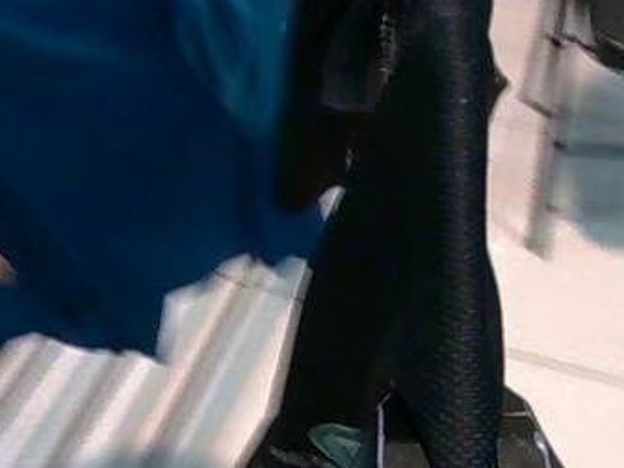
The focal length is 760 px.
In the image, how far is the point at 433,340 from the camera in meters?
0.084

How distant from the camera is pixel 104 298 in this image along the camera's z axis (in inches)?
28.82

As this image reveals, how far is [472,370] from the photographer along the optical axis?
0.080 m

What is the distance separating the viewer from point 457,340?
8.3cm

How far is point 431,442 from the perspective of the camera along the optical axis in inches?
3.05
